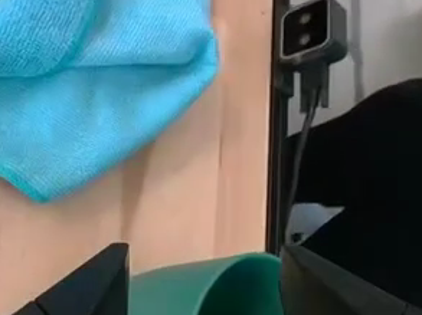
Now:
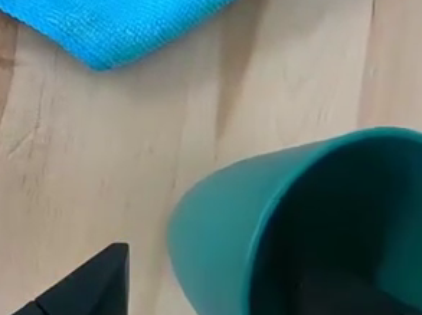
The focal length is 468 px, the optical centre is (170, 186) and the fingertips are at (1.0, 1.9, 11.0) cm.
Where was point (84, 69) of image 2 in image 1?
[24, 202]
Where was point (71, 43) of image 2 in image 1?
[19, 182]
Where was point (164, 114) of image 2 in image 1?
[83, 237]
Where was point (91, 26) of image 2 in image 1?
[34, 168]
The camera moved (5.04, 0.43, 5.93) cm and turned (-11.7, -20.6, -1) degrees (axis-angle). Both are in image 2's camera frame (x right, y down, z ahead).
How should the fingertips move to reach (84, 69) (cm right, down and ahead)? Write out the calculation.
Match in image 1: (24, 202)
Lens distortion: small
With the camera's turn undone = (24, 202) rotated by (11.7, 20.6, 1) degrees = (197, 105)
Disparity in x = 197 − 84 = 113 px
Pixels from centre = 197 − 170 = 27 px
Depth = (focal length × move right − pixels from centre × move ahead) ÷ disparity = (468 × 5.04 − 27 × 5.93) ÷ 113 = (2358.72 − 160.11) ÷ 113 = 2198.61 ÷ 113 = 19.5 cm
Right of the camera = (x − centre x) × depth ÷ focal length = (84 − 170) × 19.5 ÷ 468 = -3.6 cm
Down from the camera = (y − centre y) × depth ÷ focal length = (69 − 186) × 19.5 ÷ 468 = -4.9 cm
From the fingertips = (right, down, depth) − fingertips = (-3.6, -4.9, 19.5) − (1.0, 1.9, 11.0) = (-4.6, -6.8, 8.5) cm
Between the fingers? no
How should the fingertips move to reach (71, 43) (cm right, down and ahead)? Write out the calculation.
Match in image 1: (19, 182)
Lens distortion: small
With the camera's turn undone = (19, 182) rotated by (11.7, 20.6, 1) degrees = (192, 85)
Disparity in x = 192 − 71 = 121 px
Pixels from centre = 192 − 170 = 22 px
Depth = (focal length × move right − pixels from centre × move ahead) ÷ disparity = (468 × 5.04 − 22 × 5.93) ÷ 121 = (2358.72 − 130.46) ÷ 121 = 2228.26 ÷ 121 = 18.4 cm
Right of the camera = (x − centre x) × depth ÷ focal length = (71 − 170) × 18.4 ÷ 468 = -3.9 cm
Down from the camera = (y − centre y) × depth ÷ focal length = (43 − 186) × 18.4 ÷ 468 = -5.6 cm
From the fingertips = (right, down, depth) − fingertips = (-3.9, -5.6, 18.4) − (1.0, 1.9, 11.0) = (-4.9, -7.5, 7.4) cm
Between the fingers? no
